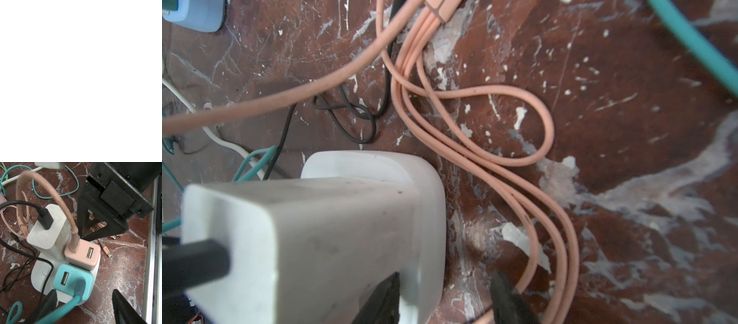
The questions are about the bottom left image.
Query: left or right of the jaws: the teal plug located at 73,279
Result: Left
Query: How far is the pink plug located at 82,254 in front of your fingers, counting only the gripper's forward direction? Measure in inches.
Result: 1.0 inches
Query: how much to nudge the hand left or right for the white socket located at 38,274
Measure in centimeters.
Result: 6.9 centimeters to the left
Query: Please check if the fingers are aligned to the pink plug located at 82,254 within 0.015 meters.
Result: No
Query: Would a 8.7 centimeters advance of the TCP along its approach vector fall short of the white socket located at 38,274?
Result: No
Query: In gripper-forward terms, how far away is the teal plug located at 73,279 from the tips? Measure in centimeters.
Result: 0.6 centimeters
